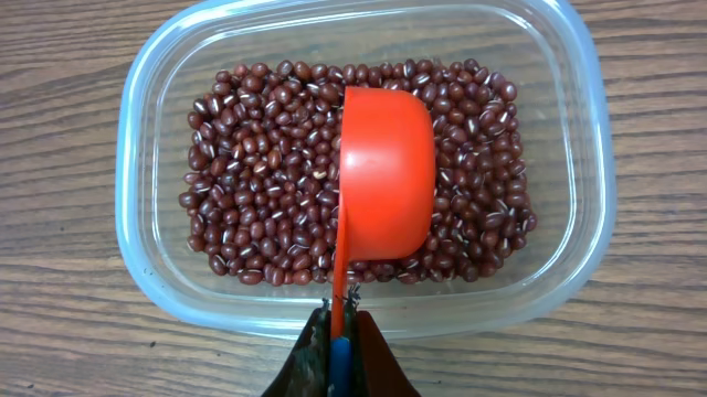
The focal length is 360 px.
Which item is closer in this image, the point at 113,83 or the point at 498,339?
the point at 498,339

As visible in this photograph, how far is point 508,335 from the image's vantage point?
0.543ft

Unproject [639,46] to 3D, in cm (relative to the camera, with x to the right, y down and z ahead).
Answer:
(14.0, -7.3, 17.3)

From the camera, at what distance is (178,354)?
0.612 feet

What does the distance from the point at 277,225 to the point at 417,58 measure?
11.4cm

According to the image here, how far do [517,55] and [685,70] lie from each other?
7.5cm

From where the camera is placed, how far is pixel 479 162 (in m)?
0.138

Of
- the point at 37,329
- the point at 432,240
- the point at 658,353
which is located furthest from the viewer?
the point at 37,329

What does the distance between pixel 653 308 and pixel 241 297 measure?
0.192 m

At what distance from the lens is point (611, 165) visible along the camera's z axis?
0.101 meters

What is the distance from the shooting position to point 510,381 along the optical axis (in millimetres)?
163

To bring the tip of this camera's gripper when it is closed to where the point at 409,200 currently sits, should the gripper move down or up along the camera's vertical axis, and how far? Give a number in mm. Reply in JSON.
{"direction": "up", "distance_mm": 34}

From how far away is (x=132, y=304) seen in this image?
0.636 ft

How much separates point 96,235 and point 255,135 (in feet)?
0.420

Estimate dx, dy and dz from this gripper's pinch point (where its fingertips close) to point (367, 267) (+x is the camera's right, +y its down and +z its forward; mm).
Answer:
(7, -7, 47)

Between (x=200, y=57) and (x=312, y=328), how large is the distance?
0.186m

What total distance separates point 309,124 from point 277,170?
2.3 cm

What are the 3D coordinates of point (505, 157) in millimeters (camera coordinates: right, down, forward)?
(60, -15, 139)

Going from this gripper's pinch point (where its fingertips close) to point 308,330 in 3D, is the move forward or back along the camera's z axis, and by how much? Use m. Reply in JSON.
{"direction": "back", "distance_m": 0.017}

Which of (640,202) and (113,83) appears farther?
(113,83)

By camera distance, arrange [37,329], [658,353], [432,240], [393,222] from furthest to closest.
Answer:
[37,329], [658,353], [432,240], [393,222]

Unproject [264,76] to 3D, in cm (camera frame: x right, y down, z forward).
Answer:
(-3.6, -5.1, 15.1)

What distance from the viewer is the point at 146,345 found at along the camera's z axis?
19.0 cm

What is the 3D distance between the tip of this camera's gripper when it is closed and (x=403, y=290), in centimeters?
7.9

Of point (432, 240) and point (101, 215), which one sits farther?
point (101, 215)

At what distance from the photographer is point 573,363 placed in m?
0.160

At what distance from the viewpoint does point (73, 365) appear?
19.5cm
